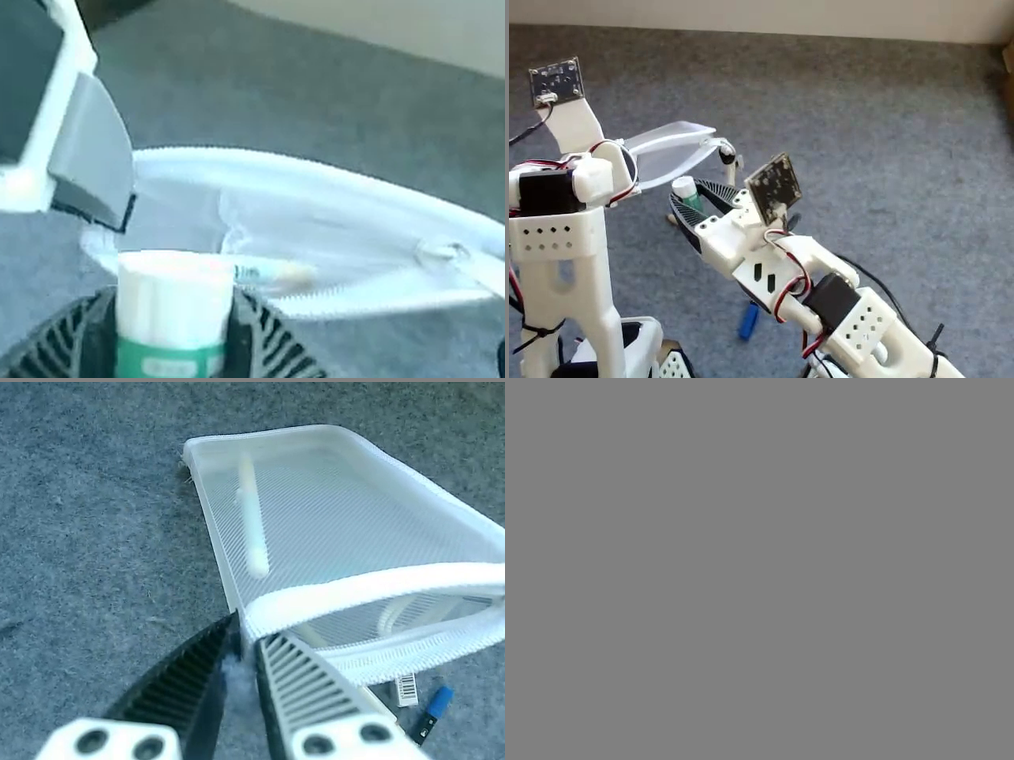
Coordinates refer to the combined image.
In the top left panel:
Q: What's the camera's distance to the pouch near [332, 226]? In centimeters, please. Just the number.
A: 17.6
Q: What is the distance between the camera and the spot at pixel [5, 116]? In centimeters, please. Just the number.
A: 11.9
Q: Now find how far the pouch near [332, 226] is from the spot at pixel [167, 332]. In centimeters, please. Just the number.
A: 8.0
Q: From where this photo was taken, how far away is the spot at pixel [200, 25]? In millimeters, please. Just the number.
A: 664
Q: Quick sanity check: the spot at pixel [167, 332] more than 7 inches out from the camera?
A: no
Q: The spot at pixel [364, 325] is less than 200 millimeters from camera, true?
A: no
